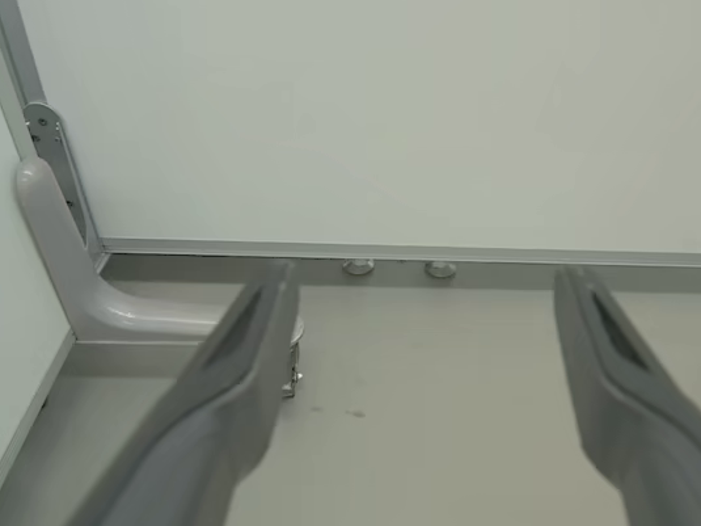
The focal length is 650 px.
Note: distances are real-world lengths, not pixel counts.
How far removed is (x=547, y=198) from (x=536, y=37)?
17.7 cm

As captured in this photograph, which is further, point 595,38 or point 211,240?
point 211,240

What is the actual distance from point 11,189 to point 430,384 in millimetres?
418

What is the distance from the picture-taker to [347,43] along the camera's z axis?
1.838 feet

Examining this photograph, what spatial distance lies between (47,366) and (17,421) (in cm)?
5.7

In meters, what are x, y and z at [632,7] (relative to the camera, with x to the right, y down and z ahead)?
(0.245, -0.223, 0.526)

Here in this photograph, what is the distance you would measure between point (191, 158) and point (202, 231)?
91 millimetres

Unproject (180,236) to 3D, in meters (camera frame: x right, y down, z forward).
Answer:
(-0.182, -0.029, 0.707)

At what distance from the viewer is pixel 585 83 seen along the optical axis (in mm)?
572

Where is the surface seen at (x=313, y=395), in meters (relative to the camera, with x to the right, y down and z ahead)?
(-0.035, 0.133, 0.654)

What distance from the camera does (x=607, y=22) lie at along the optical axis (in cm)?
53.6

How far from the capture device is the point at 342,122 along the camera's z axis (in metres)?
0.610

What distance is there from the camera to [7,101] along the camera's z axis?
48.8 cm

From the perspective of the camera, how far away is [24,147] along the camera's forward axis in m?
0.510

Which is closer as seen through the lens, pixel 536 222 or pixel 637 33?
pixel 637 33

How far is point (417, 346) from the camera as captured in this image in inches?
27.60

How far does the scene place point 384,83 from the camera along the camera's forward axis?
22.89 inches

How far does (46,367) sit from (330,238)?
29.7 cm

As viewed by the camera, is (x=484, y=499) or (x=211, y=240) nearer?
(x=484, y=499)

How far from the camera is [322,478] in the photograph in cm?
58.3

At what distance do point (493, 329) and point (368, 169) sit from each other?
0.235 meters
